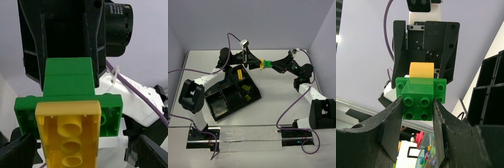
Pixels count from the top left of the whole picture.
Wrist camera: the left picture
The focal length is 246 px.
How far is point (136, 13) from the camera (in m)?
0.647
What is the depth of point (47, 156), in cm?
13.9
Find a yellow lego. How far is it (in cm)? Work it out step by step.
Location: (69, 135)
Endpoints: (40, 140), (98, 137)
Span in pixels = sqrt((98 - 40)^2 + (140 - 137)^2) = 58 px
Physical span: about 3.1 cm
Distance = focal length * physical span / span in pixels = 246 * 3.1 / 58 = 13.1 cm
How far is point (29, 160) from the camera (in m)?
0.139
